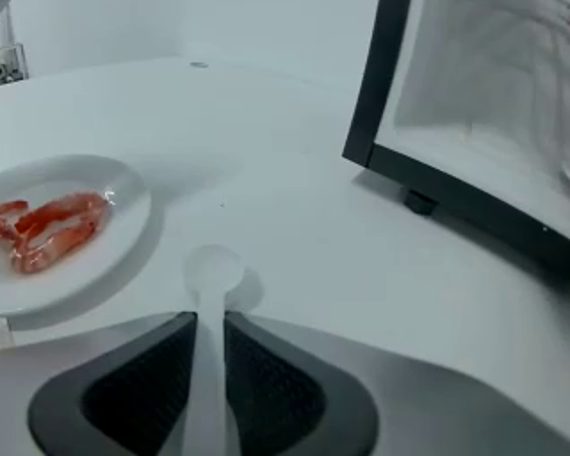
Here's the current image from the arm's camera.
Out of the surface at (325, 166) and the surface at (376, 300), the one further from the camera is the surface at (325, 166).
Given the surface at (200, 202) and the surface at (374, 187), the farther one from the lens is the surface at (374, 187).
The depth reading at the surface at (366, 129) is 20 centimetres.
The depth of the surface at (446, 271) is 18 centimetres.
